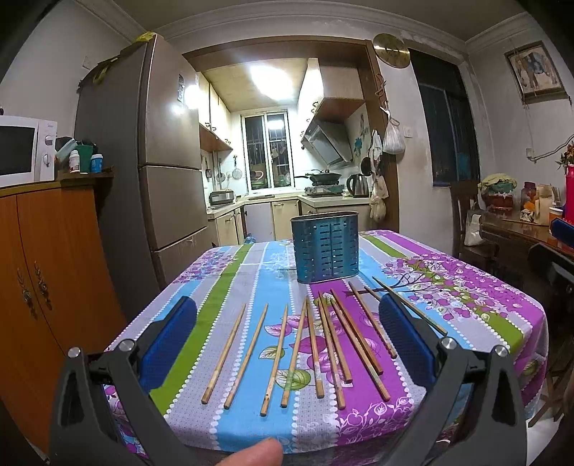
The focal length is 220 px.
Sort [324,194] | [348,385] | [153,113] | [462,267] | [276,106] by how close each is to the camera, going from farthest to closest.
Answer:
[276,106], [324,194], [153,113], [462,267], [348,385]

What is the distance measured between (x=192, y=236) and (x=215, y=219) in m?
0.680

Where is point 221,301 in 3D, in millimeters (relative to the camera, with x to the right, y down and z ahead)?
(-137, 132, 428)

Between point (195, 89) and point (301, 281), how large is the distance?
132.1 centimetres

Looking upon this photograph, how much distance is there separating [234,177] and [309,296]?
3.349 meters

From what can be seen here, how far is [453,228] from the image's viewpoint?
5.046ft

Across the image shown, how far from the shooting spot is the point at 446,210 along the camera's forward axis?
149.3 centimetres

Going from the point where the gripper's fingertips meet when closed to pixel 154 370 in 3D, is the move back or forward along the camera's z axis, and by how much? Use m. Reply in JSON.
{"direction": "back", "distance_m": 0.066}

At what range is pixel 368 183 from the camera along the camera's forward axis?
71.50 inches

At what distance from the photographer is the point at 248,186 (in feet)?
11.774

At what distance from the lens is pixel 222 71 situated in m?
1.840

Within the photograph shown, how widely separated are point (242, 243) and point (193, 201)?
5.365ft

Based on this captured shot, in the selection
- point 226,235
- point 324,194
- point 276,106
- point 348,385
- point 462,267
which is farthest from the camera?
point 276,106

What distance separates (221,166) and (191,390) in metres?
3.592

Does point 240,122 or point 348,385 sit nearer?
point 348,385

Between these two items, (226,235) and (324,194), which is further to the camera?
(324,194)

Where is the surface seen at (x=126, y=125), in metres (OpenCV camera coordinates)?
(-0.694, -0.482, 0.667)

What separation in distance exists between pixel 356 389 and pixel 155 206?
0.899 meters

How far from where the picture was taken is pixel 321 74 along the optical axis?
4.850 ft

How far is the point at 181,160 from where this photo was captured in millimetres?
975

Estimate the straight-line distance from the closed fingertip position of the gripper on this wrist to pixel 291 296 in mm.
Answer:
308

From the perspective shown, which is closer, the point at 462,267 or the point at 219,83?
the point at 462,267

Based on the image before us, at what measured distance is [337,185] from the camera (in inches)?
87.96

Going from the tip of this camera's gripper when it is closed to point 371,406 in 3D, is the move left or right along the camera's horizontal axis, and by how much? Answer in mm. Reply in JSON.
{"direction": "right", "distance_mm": 84}

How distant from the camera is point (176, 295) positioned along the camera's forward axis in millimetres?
464

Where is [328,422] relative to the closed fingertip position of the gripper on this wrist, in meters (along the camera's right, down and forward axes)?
(0.039, 0.140, 0.020)

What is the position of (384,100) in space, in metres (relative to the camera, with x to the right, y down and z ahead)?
(0.716, -1.011, 1.277)
